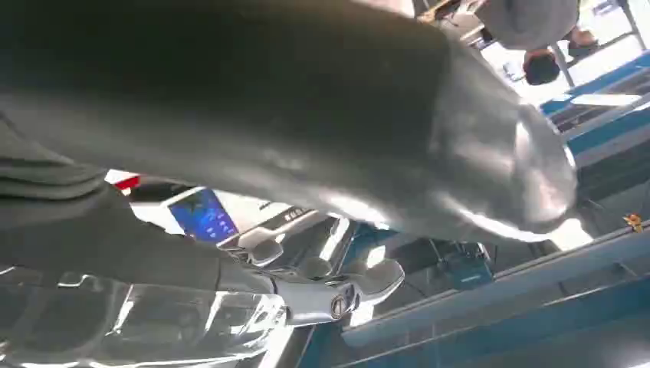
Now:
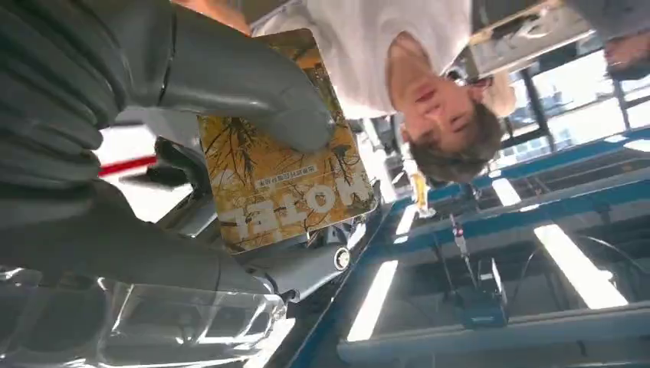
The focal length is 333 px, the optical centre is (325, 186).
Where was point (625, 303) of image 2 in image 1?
[591, 240]
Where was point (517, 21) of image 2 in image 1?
[453, 2]
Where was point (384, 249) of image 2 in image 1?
[371, 236]
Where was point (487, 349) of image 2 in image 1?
[480, 306]
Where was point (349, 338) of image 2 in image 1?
[352, 324]
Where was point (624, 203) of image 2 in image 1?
[578, 154]
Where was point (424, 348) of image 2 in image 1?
[423, 318]
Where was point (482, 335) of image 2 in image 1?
[473, 294]
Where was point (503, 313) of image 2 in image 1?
[488, 271]
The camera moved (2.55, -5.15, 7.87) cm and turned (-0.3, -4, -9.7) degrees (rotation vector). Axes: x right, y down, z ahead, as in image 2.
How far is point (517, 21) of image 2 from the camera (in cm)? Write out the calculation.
In image 1: (453, 2)
Lens distortion: small
With the camera's turn undone = (453, 2) rotated by (0.3, 4, 9.7) degrees = (512, 21)
Parallax in x = 512 - 517 = -5 px, too small to triangulate
Depth ~ 210.1 cm
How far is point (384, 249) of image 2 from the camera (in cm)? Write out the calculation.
In image 1: (371, 236)
Lens distortion: small
With the camera's turn undone = (371, 236) rotated by (0.3, 4, 9.7) degrees = (386, 244)
Parallax in y = 244 - 249 = -5 px, too small to triangulate
Depth ~ 380.1 cm
